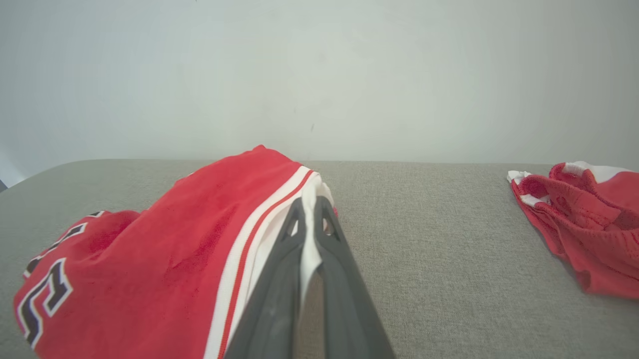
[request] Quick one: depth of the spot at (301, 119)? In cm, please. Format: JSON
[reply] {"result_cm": 49.9}
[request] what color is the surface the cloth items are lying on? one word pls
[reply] Grey
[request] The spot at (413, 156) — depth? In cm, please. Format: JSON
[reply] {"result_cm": 49.4}
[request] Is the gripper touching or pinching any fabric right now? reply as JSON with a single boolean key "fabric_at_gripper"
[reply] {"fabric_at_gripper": true}
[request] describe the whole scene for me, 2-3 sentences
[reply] A dark two-fingered gripper reaches in from the bottom centre, with white-edged fabric between its fingertips. That fabric is part of a large red piece with white stripes and black-and-white markings on the left, and another crumpled red-and-white piece sits at the right edge. Both are on a grey surface in front of a plain pale wall.
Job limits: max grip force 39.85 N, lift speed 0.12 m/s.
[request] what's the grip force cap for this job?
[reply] 39.85 N max
